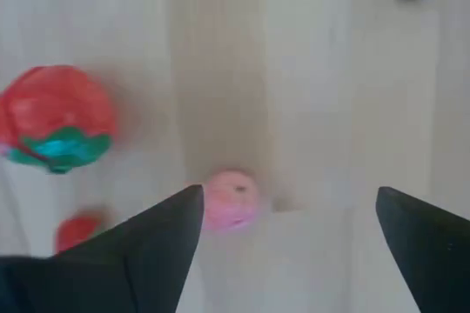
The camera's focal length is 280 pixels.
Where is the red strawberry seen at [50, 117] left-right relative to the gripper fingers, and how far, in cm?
Approximately 9.7 centimetres left.
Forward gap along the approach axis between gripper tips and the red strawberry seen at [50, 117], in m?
0.014 metres in the pointing direction.
